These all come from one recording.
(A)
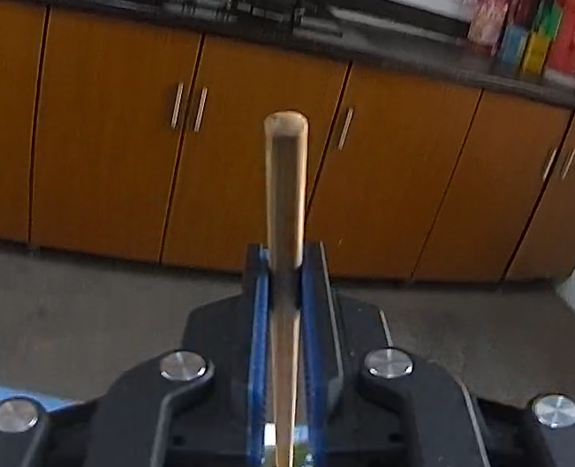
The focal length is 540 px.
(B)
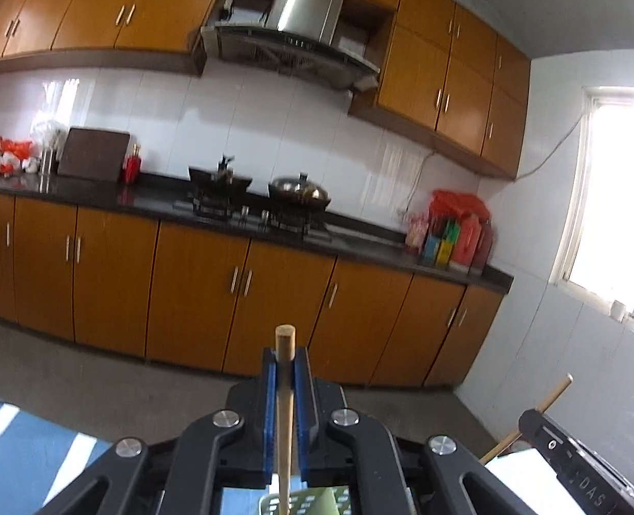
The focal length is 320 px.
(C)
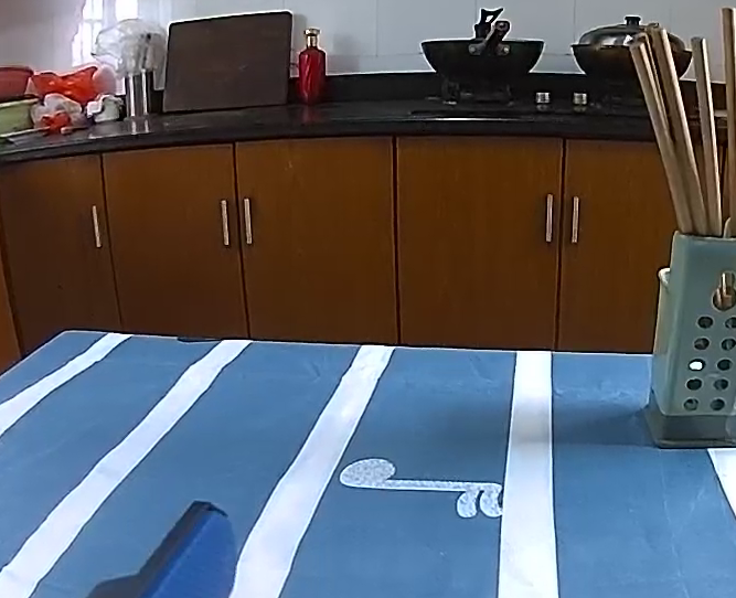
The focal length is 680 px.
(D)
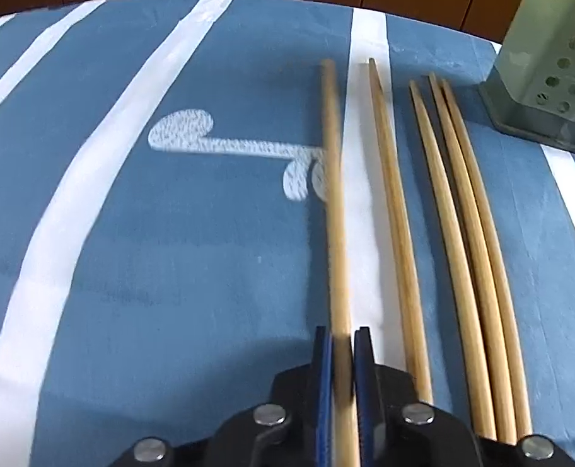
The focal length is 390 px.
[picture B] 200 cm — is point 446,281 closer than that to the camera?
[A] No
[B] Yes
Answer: B
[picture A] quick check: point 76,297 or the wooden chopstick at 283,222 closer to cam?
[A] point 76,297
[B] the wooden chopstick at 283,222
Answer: B
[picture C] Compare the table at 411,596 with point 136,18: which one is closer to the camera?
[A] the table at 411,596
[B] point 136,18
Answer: A
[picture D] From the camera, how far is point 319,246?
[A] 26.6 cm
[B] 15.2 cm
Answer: B
